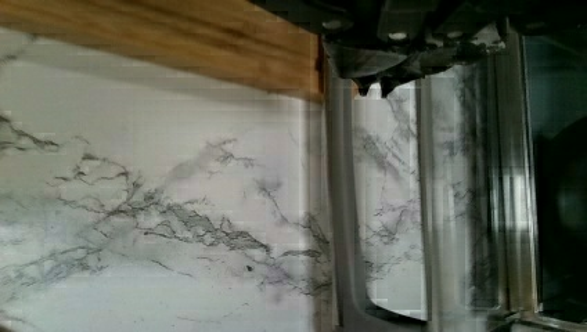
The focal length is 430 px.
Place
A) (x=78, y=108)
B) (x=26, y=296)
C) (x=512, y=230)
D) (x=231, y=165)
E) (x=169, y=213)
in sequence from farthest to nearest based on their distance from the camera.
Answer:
(x=512, y=230) > (x=231, y=165) > (x=169, y=213) > (x=78, y=108) > (x=26, y=296)

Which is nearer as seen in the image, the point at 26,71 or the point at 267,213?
the point at 26,71

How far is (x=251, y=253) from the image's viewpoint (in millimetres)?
256

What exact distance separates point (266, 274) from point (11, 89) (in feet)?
0.538

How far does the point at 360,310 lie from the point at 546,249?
0.220 m

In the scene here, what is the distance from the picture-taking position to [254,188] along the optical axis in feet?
0.856

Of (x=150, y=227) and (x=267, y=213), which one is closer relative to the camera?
(x=150, y=227)

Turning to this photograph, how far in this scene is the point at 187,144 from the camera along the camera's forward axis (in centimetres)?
23.9

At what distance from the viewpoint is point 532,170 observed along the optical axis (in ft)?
1.177

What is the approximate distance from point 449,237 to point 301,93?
190 millimetres

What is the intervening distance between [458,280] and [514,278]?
0.142 ft

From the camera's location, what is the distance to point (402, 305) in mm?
327

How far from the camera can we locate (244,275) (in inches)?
9.89

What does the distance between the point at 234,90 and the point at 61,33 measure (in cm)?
9.5

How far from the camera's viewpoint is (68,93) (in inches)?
8.16

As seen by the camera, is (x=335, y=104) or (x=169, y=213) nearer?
(x=169, y=213)

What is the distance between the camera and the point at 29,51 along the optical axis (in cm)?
19.9

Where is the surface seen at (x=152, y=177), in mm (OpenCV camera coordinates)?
(-78, 9, 226)

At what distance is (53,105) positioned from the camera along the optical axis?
203 millimetres

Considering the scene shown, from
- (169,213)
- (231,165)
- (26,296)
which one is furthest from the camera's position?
(231,165)

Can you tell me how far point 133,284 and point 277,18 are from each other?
0.171 meters

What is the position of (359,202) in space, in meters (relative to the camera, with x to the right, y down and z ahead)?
(0.043, 0.030, 0.311)

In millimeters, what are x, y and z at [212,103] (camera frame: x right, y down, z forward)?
(-51, -34, 251)
